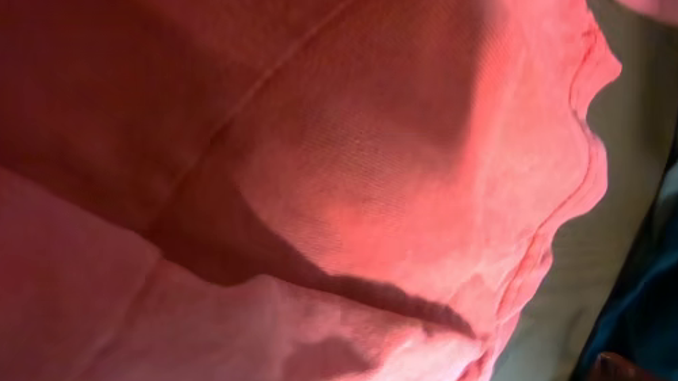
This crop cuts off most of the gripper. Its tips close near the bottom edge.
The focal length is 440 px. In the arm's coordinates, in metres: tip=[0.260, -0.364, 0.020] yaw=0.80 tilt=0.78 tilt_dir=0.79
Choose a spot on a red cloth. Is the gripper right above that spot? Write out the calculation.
Red cloth: at (277, 163)
Going straight down, the gripper lands at: (319, 329)
Offset right in the image ≈ -0.002 m
Offset up in the image ≈ 0.042 m
Image right, in the arm's axes = (cos(yaw), sin(yaw)) = (cos(0.80), sin(0.80)) = (0.697, 0.717)
Image up, in the arm's axes = (-sin(yaw), cos(yaw)) = (-0.717, 0.697)
Move = offset right · image right + offset up · image up = -0.002 · (0.697, 0.717) + 0.042 · (-0.717, 0.697) = (-0.032, 0.028) m
Goal = tip + move = (0.260, -0.364) + (-0.032, 0.028) = (0.228, -0.336) m
Distance to move = √((-0.032)² + 0.028²) = 0.043 m
Lined up (within 0.02 m)? 0.043 ≥ 0.02, so no
